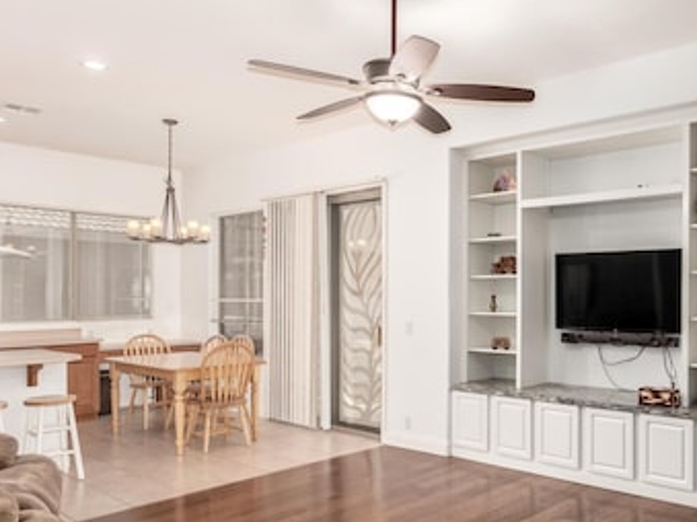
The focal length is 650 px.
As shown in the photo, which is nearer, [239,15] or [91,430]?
[239,15]

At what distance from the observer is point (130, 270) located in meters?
8.63

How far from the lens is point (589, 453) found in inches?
171

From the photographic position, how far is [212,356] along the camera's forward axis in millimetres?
5878

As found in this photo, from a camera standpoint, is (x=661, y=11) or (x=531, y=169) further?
(x=531, y=169)

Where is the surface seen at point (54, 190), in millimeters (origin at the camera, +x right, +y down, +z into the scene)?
(-3220, -771, 8011)

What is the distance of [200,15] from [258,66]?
1.02 metres

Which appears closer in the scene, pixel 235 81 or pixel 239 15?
pixel 239 15

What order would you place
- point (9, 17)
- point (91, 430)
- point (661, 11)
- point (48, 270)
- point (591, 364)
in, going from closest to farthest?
point (661, 11), point (9, 17), point (591, 364), point (91, 430), point (48, 270)

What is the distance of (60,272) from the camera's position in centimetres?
811

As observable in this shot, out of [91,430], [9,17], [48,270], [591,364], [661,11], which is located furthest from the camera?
[48,270]

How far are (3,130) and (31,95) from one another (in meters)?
1.50

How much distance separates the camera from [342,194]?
6620 millimetres

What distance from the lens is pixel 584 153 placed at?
5.06 metres

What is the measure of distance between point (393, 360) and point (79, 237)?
14.4 feet

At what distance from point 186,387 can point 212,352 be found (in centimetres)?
39

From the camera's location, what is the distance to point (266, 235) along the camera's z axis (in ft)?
24.2

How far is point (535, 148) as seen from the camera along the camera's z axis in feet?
16.5

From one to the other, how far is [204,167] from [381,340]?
143 inches

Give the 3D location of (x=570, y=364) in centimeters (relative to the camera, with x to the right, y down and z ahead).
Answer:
(184, 86, 514)

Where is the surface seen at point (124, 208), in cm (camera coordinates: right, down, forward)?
(-264, -61, 850)

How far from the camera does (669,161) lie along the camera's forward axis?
456 cm

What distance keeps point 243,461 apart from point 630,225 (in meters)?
3.64
